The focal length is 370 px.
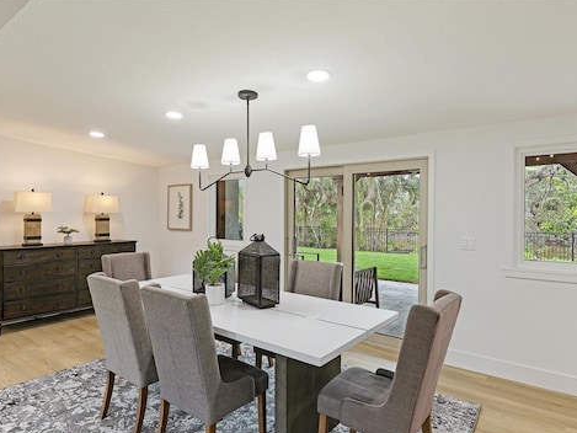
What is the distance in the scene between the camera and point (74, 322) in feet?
14.4

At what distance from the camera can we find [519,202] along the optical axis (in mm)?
3329

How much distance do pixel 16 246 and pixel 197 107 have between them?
297 cm

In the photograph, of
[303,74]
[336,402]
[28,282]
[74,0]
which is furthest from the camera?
[28,282]

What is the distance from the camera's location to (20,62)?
2059 millimetres

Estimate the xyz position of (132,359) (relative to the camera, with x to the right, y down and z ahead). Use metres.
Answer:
(-0.92, 0.84, 2.10)

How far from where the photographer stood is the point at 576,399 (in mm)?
2981

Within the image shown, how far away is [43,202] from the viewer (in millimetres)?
4264

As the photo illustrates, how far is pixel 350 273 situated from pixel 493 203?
1.61m

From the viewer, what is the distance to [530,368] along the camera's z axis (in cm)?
321

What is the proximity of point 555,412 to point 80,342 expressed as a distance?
4.26m

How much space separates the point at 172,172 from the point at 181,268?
1587 mm

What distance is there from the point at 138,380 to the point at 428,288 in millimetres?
2800

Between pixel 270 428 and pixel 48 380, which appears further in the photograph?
pixel 48 380

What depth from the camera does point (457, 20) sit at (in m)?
1.63

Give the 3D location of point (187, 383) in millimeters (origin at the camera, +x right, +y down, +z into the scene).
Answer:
(-514, 845, 1828)

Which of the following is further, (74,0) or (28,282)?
(28,282)

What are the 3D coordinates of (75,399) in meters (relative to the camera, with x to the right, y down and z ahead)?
(-1.58, 1.35, 2.62)

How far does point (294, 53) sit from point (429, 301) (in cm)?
280

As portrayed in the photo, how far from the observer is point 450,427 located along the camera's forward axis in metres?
2.46

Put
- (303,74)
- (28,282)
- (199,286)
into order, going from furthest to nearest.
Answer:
(28,282), (199,286), (303,74)

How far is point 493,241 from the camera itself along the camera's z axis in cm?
339
